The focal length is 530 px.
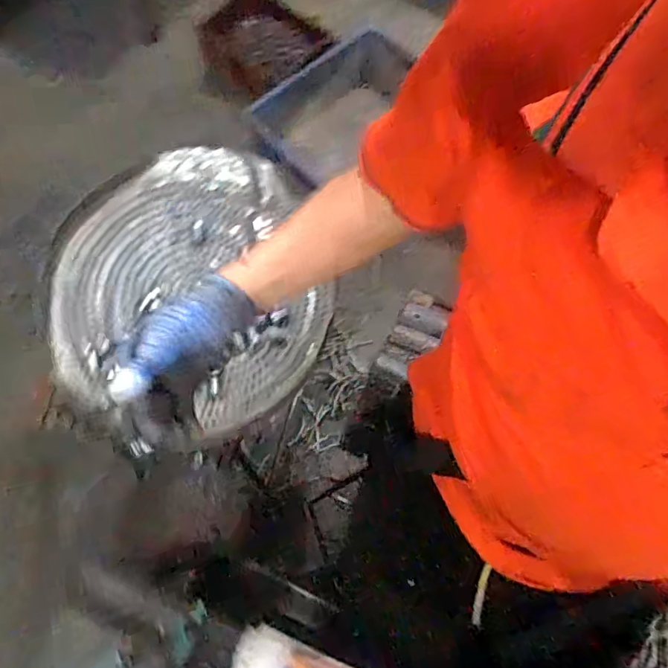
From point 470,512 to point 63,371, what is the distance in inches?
20.06

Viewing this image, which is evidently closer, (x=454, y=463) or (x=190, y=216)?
(x=454, y=463)

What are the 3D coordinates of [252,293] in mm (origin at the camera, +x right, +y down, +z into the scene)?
(-68, -34, 438)

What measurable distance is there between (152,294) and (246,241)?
0.145m

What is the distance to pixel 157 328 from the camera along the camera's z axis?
1.263ft

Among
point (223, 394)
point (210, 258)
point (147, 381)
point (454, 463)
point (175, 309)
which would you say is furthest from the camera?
point (210, 258)

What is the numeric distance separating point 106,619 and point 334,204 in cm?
46.8

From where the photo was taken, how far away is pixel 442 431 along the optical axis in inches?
20.23

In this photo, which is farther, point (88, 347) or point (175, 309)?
point (88, 347)

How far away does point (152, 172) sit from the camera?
730 mm

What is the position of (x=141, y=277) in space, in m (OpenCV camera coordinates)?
(-0.259, -0.077, 0.709)

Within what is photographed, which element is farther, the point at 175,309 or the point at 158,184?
the point at 158,184

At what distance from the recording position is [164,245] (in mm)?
724

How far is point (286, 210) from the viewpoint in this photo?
73.4cm

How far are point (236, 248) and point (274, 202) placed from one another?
84 millimetres

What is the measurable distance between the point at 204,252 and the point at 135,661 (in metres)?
0.478

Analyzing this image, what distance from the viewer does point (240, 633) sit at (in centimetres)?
52.7

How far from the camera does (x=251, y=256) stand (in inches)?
17.38

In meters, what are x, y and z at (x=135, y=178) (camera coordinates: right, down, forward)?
(-0.276, -0.216, 0.733)

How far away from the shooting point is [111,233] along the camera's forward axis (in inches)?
28.56

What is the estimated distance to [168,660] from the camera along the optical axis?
50.5cm

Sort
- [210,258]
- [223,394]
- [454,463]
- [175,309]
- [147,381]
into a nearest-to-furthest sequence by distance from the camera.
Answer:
1. [147,381]
2. [175,309]
3. [454,463]
4. [223,394]
5. [210,258]

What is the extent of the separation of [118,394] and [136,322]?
13.38 inches
